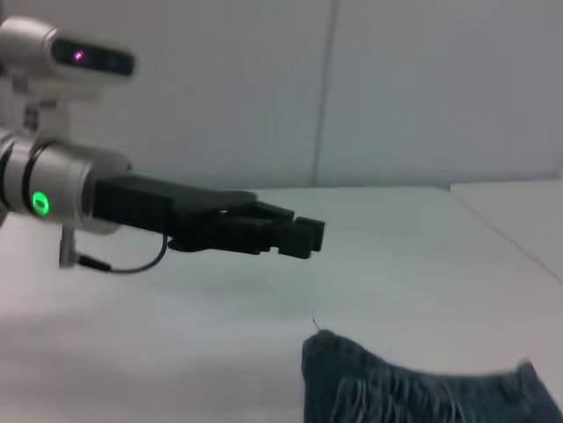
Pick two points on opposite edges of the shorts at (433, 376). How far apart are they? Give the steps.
Real size ~ 16.8 cm
Edges: (303, 376), (537, 376)
Size in the image = 537 - 303 = 234 px
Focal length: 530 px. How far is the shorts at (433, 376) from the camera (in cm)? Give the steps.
Distance from the camera = focal length * real size / size in the image = 530 * 16.8 / 234 = 38.1 cm
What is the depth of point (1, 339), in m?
0.437
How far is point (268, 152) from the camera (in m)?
0.742
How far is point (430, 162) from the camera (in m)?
0.788
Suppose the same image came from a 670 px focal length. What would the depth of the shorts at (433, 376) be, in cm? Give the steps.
Distance from the camera = focal length * real size / size in the image = 670 * 16.8 / 234 = 48.1 cm
